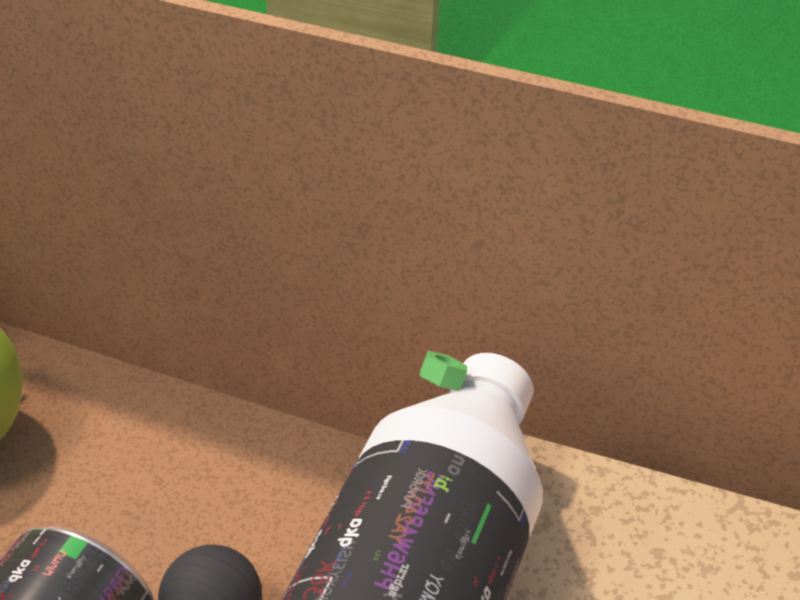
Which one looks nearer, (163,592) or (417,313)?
(163,592)

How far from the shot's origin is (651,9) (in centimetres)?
262.8

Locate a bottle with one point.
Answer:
(434, 500)

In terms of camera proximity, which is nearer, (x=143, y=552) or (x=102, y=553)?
(x=102, y=553)

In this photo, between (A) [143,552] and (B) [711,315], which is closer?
(B) [711,315]

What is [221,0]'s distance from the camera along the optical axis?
258.7 centimetres

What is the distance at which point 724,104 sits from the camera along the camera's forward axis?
232.5cm

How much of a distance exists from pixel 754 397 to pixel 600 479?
7.1cm

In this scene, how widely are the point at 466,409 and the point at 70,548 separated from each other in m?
0.163

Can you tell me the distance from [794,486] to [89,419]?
33.6 centimetres

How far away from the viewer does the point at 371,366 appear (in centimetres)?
54.3

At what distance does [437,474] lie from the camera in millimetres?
380

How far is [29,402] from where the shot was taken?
588mm

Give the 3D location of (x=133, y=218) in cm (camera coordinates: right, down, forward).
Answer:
(-12.5, -3.8, 54.2)

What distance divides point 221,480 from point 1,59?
0.217 metres

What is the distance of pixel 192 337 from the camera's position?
579mm

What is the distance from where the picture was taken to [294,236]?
0.510 m

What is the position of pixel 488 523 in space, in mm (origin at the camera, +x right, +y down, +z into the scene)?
(29, 73, 376)
